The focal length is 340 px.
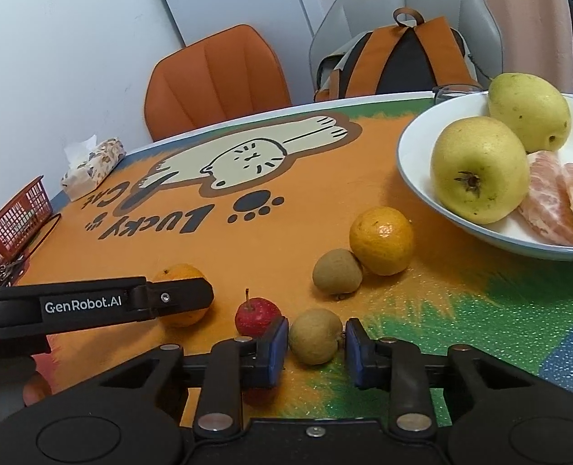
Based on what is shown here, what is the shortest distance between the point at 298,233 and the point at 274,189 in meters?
0.078

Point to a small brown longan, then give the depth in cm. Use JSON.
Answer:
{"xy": [314, 335], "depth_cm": 14.2}

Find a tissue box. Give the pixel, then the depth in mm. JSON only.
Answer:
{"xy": [94, 167], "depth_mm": 566}

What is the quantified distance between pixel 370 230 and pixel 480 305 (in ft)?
0.236

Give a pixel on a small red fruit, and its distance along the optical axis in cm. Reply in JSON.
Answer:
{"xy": [257, 316], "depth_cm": 17.8}

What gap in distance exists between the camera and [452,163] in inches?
5.92

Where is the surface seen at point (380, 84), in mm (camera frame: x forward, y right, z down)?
(593, 176, -289)

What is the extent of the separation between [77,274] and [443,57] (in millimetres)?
681

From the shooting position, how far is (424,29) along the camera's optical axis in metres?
0.555

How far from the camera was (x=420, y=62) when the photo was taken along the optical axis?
0.556m

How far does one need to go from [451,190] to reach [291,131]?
28.7 cm

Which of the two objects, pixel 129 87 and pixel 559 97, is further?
pixel 129 87

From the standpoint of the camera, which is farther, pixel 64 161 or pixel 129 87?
pixel 129 87

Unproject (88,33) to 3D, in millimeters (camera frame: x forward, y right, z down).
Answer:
(785, -632, -620)

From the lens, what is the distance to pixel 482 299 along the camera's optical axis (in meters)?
0.154

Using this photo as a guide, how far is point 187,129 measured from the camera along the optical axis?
1058 mm

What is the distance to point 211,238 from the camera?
0.289m

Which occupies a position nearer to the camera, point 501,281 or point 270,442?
point 270,442

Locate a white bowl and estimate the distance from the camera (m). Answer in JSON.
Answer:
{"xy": [424, 143], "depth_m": 0.228}

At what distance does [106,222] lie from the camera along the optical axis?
41.9 centimetres

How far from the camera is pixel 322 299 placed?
0.195 metres

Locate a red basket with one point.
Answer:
[15,220]
